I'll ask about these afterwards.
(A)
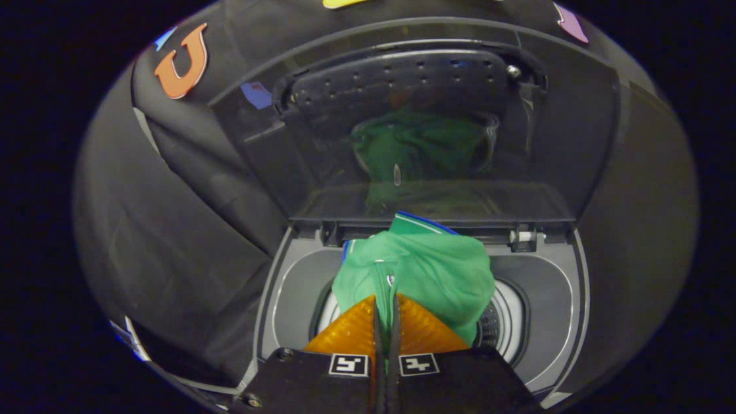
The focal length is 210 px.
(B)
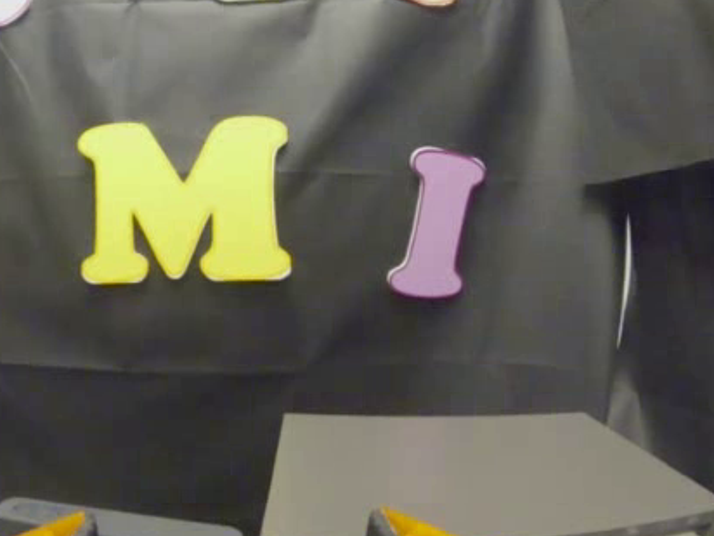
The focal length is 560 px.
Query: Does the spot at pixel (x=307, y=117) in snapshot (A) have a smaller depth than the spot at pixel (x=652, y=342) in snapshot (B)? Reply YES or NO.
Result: YES.
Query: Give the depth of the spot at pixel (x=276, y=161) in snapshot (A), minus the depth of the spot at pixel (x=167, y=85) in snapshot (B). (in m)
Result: -0.692 m.
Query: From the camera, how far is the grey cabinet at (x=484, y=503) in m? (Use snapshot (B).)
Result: Roughly 0.413 m.
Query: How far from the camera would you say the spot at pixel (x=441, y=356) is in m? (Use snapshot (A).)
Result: Roughly 0.056 m.
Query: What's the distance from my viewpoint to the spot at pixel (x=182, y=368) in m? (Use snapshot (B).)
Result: Roughly 0.917 m.
